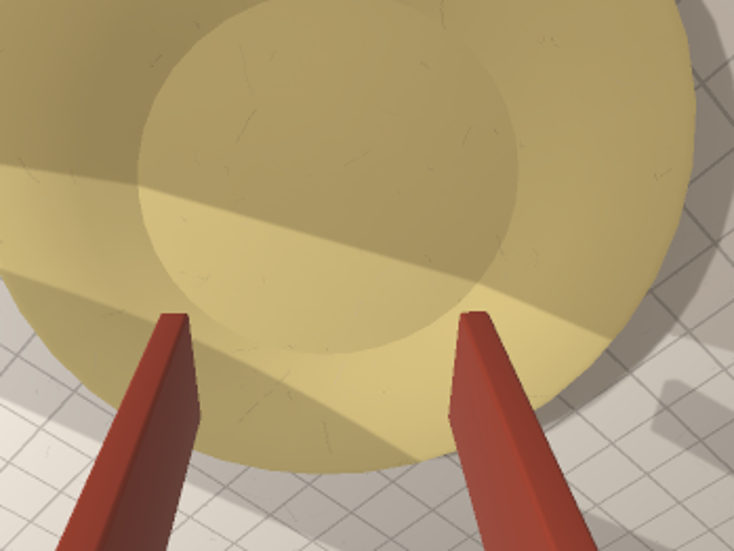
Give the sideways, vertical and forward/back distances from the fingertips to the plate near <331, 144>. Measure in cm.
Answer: Right 0.3cm; up 1.0cm; forward 11.4cm.
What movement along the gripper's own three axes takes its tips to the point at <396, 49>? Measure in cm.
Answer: Right 2.3cm; up 4.0cm; forward 11.4cm.
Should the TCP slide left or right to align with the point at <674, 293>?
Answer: Right.
